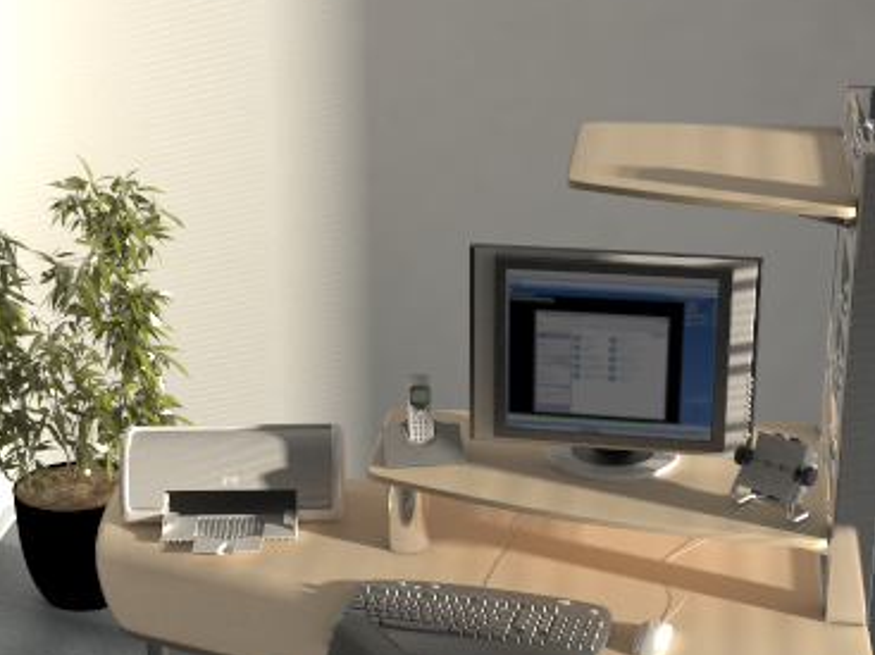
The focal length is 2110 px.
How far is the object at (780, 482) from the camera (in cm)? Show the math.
Endpoints: (766, 431), (746, 504)
Real size ~ 13.3 cm
Size in pixels = sqrt((766 - 746)**2 + (504 - 431)**2) = 76 px
Depth = focal length * real size / size in pixels = 2110 * 13.3 / 76 = 369.2 cm
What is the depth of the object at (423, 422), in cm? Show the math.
Endpoints: (421, 373), (421, 466)
Real size ~ 17.5 cm
Size in pixels = 466 - 373 = 93 px
Depth = focal length * real size / size in pixels = 2110 * 17.5 / 93 = 397.0 cm
